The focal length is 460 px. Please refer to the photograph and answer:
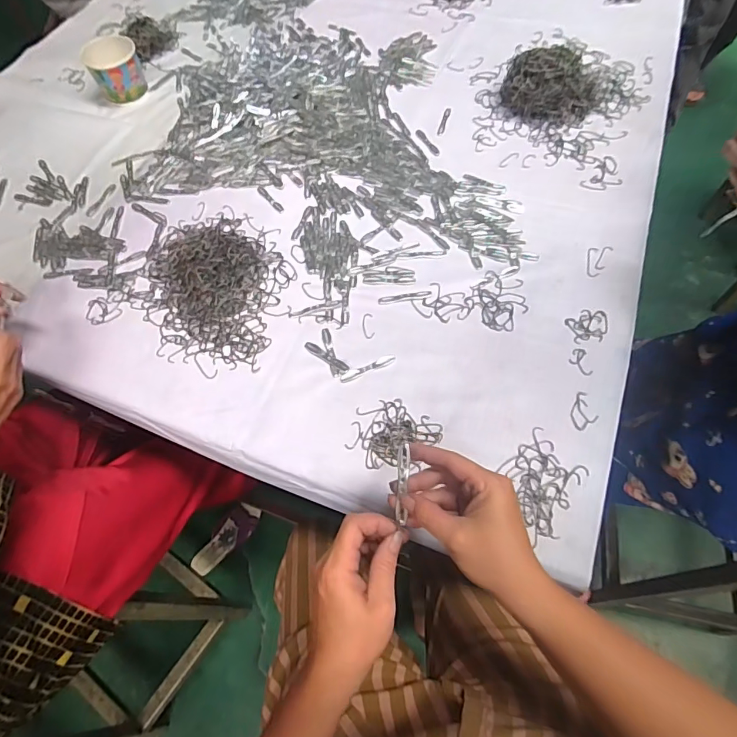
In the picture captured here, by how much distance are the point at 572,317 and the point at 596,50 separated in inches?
23.49

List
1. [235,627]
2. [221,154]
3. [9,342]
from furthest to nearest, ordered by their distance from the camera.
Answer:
[235,627]
[221,154]
[9,342]

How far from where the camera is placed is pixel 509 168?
702mm

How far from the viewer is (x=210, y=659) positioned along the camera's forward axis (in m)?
1.078

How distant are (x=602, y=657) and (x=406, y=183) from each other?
24.63 inches

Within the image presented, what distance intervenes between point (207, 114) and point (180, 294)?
1.258 feet

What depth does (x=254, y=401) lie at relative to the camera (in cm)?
53.9

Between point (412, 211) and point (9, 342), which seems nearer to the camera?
point (9, 342)

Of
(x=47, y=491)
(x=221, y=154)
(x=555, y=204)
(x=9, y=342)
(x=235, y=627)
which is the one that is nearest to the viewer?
(x=9, y=342)

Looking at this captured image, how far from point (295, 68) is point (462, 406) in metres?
0.698

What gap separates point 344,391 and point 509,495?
0.824ft

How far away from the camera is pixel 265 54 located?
88.4cm

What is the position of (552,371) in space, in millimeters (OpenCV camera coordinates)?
(215, 4, 536)

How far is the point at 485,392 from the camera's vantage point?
524 mm

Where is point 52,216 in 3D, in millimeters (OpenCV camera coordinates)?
(-489, -235, 709)

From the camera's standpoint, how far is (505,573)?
0.309 meters

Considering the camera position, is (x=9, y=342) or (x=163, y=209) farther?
(x=163, y=209)

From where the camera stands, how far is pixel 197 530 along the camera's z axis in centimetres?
120.2

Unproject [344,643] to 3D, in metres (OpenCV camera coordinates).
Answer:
(-0.017, 0.197, 0.327)

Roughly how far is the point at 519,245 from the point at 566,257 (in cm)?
6.4

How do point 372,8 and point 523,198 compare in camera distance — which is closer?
point 523,198

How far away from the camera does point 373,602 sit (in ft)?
1.118

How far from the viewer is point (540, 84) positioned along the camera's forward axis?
712 mm
